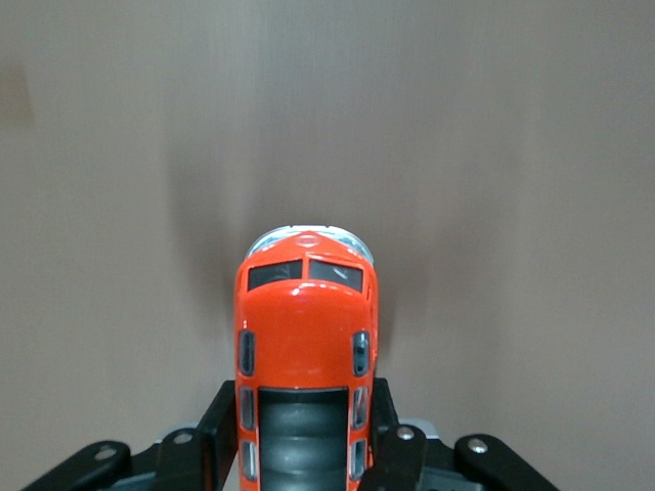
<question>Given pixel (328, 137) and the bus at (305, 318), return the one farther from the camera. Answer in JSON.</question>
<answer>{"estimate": "pixel (328, 137)"}</answer>
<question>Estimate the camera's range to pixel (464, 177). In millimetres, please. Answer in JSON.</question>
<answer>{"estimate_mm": 156}</answer>
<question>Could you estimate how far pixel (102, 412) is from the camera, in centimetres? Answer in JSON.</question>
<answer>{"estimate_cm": 16.8}</answer>
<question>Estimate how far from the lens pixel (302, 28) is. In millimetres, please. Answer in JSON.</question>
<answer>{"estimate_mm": 145}</answer>
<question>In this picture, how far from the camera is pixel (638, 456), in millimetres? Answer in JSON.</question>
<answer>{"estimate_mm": 179}</answer>
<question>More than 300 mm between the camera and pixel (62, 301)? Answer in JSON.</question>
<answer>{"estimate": false}</answer>
